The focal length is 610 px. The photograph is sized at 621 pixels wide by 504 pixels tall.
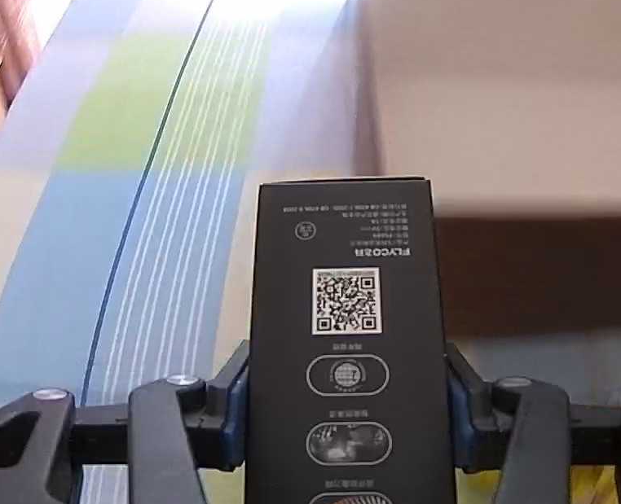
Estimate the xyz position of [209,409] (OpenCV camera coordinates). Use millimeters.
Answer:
(-19, 30, 111)

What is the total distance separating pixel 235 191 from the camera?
413 mm

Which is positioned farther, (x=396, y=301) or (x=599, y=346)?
(x=599, y=346)

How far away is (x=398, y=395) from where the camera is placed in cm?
11.8

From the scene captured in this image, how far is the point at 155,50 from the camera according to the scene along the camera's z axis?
50.9 centimetres

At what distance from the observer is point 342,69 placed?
0.492m

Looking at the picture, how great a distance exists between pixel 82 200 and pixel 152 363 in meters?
0.140

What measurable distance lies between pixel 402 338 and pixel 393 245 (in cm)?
2.1

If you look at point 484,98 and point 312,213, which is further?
point 484,98

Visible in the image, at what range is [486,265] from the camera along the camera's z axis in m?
0.285

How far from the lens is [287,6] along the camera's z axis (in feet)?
1.810

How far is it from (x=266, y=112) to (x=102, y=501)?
0.999 ft

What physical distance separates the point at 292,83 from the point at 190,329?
0.753ft

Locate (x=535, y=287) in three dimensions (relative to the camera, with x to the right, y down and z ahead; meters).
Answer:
(0.117, 0.019, 0.302)

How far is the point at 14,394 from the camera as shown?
1.057 ft

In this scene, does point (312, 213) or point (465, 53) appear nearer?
point (312, 213)

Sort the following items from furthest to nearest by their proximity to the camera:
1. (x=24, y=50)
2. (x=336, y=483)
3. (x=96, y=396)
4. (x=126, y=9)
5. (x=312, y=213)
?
(x=24, y=50) → (x=126, y=9) → (x=96, y=396) → (x=312, y=213) → (x=336, y=483)

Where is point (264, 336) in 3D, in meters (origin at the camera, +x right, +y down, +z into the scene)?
(-0.010, 0.018, 0.126)

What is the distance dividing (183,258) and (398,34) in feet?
0.788

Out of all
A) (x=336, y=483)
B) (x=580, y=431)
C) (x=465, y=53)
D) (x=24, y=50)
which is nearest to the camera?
(x=580, y=431)

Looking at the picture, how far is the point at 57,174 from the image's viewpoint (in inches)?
16.58

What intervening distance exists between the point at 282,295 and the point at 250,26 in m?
0.457

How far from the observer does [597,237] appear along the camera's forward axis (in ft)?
0.881
